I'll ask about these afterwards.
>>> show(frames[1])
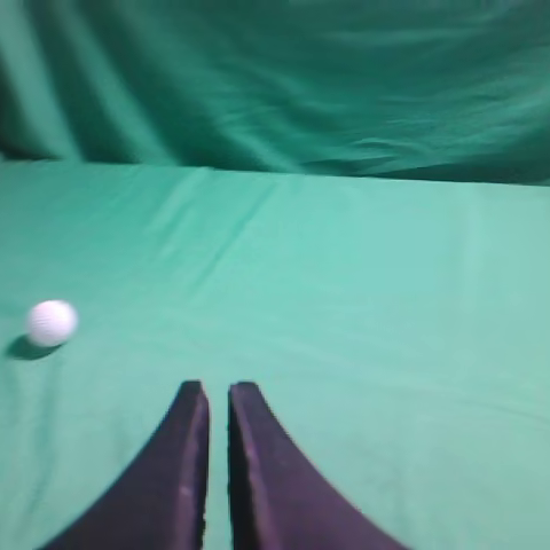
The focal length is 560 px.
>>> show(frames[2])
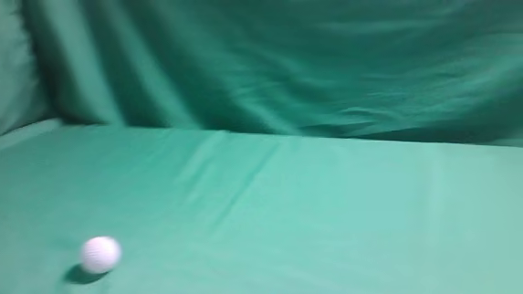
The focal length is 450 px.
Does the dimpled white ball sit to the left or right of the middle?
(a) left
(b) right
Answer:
a
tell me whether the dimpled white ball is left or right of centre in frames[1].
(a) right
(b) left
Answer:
b
